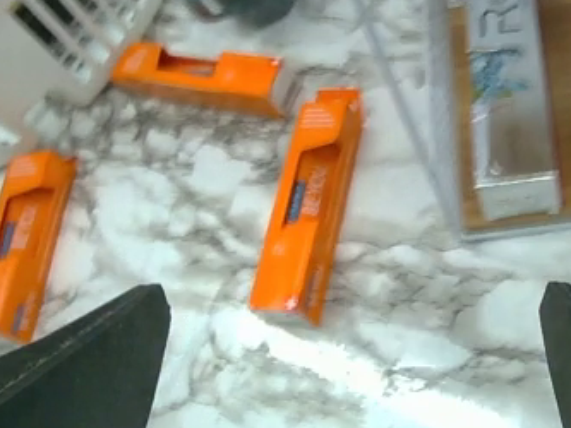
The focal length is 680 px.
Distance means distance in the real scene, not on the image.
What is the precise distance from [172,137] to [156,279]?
127 millimetres

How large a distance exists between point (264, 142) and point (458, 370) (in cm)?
23.6

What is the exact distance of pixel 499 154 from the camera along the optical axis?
0.38 m

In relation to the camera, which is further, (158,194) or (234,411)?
(158,194)

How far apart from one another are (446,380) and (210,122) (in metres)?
0.29

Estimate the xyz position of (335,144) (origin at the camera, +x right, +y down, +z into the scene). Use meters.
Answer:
(0.035, -0.049, 0.472)

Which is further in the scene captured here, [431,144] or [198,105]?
[198,105]

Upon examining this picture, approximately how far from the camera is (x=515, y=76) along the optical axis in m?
0.40

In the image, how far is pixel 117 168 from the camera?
58.6cm

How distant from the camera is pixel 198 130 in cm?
56.8

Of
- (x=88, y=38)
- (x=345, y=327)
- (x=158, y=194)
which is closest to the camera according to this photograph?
(x=345, y=327)

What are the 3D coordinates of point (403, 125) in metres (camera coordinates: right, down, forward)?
(0.086, -0.064, 0.485)

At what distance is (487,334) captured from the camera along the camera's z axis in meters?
0.39

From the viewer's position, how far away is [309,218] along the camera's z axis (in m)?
0.45

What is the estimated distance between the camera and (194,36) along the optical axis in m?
0.62

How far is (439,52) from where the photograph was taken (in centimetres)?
50.0

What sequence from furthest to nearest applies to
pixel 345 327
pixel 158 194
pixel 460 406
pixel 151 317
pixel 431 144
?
pixel 158 194 → pixel 431 144 → pixel 345 327 → pixel 460 406 → pixel 151 317

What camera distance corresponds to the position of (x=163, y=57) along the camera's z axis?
1.917 ft

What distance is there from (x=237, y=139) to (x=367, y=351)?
0.21 m

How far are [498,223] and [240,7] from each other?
283mm

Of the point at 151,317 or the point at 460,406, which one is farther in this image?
the point at 460,406

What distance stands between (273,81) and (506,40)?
17.6 cm

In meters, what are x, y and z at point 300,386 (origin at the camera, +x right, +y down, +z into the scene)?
(0.010, 0.109, 0.430)
